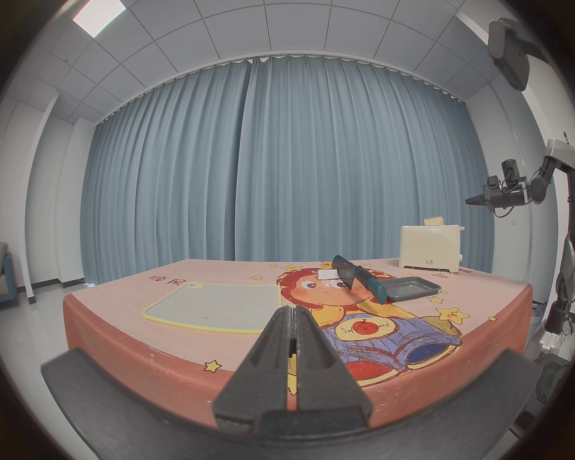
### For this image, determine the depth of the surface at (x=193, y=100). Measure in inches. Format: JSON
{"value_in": 47.4}

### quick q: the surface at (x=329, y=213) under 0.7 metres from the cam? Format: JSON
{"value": false}

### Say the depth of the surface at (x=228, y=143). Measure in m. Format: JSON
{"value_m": 1.157}

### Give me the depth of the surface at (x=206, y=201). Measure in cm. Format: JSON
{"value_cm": 116.6}

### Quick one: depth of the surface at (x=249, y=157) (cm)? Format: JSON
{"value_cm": 116.5}

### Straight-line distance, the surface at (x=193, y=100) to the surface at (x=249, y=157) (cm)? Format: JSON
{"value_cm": 107.4}

